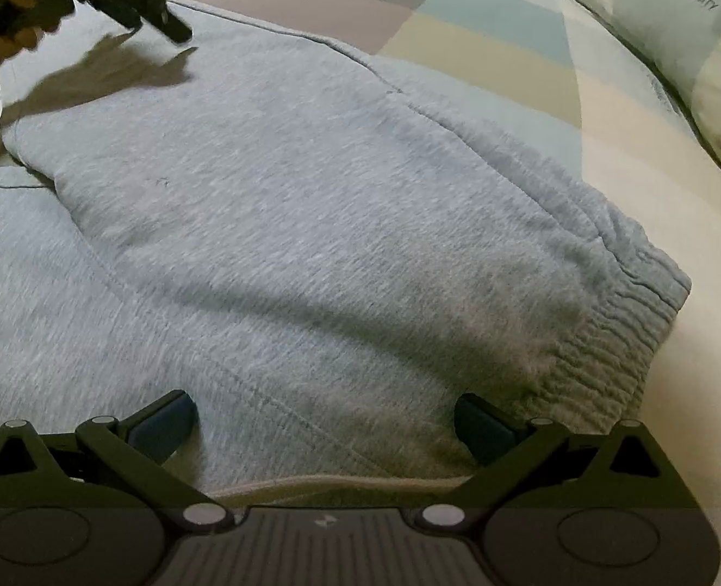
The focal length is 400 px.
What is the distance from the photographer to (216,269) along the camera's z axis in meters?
0.13

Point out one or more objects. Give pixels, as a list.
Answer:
- pillow (693, 22)
- patchwork bedspread (490, 53)

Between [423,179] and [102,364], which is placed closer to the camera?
[102,364]

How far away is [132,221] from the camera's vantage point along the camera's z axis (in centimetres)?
13.7

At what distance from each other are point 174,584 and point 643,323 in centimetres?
16.8

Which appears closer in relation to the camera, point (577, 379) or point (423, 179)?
point (577, 379)

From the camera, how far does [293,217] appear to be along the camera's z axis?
14.3 centimetres

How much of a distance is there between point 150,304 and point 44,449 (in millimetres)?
72

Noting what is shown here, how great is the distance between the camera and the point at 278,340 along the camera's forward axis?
12.3 centimetres

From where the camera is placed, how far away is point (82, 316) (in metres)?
0.12

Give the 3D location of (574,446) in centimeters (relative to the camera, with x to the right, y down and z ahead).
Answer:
(5.1, 3.5, 8.1)

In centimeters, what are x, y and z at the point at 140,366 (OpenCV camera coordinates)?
(-7.1, 2.4, 11.7)

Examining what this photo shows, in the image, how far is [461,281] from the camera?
0.437ft

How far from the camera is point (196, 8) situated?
0.778ft

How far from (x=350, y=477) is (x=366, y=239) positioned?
0.255ft

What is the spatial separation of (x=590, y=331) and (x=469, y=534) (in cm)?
10.2

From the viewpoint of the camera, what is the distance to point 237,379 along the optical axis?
0.381 ft

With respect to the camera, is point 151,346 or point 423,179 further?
point 423,179
